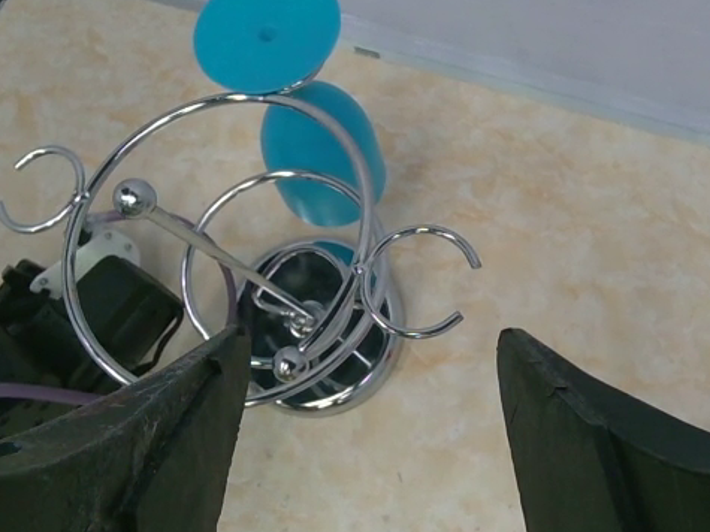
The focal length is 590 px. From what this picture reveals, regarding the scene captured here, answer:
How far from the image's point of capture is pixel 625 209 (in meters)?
0.470

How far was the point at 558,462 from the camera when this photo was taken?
98 millimetres

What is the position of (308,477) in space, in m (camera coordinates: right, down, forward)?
(-0.035, 0.164, 0.459)

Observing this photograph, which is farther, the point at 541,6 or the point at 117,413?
the point at 541,6

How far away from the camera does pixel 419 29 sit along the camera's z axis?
53.4 centimetres

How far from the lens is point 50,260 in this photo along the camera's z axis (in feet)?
1.808

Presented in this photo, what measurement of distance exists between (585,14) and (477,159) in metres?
0.141

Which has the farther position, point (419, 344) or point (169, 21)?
point (169, 21)

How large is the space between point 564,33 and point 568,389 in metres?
0.445

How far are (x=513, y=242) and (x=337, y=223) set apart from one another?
0.506 feet

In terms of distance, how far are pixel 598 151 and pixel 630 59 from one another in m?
0.078

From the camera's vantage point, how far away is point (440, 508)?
43.6 cm

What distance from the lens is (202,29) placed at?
0.292 meters

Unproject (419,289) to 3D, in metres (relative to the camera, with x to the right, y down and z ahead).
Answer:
(0.054, 0.019, 0.484)

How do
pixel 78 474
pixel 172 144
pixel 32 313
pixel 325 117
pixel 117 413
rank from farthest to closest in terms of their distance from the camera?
pixel 172 144
pixel 32 313
pixel 325 117
pixel 117 413
pixel 78 474

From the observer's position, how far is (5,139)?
0.597 m

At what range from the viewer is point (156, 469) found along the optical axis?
0.289 ft

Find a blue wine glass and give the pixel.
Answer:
[317, 145]
